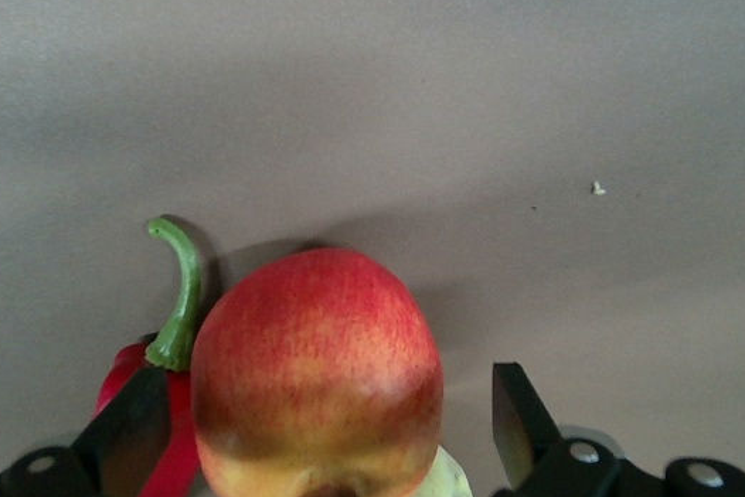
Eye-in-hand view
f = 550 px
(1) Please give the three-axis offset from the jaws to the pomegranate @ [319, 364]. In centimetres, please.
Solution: left: 0.1 centimetres, up: 1.6 centimetres and back: 2.7 centimetres
